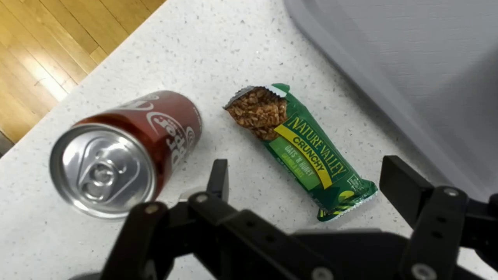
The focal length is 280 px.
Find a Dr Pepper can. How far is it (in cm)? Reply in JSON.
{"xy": [120, 152], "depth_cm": 13.8}
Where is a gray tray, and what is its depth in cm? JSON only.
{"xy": [412, 48], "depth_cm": 21.1}
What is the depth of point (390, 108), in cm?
20.9
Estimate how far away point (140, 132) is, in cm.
14.2
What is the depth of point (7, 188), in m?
0.267
